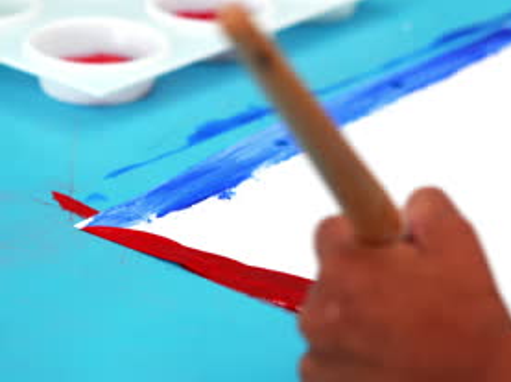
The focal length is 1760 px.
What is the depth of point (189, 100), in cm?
87.0
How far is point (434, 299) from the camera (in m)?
0.622
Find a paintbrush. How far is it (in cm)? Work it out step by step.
Pixel: (316, 133)
Endpoints: (225, 6), (392, 240)
Size in pixels = sqrt((392 - 225)^2 + (240 - 6)^2) = 287 px
Real size ≈ 9.5 cm
Depth = focal length * real size / size in pixels = 1760 * 9.5 / 287 = 58.3 cm
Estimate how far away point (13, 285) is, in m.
0.724
